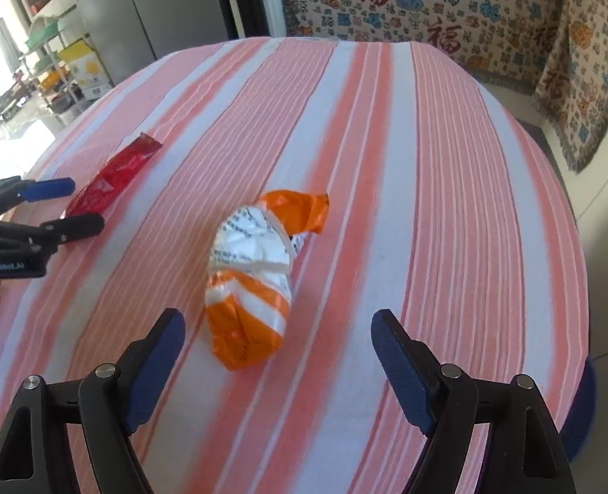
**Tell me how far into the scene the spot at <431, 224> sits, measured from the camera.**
169 mm

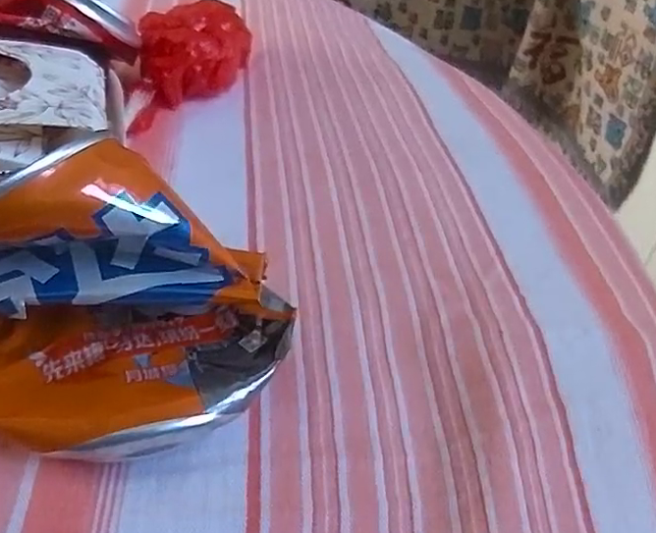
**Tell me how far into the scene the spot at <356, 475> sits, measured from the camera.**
125 mm

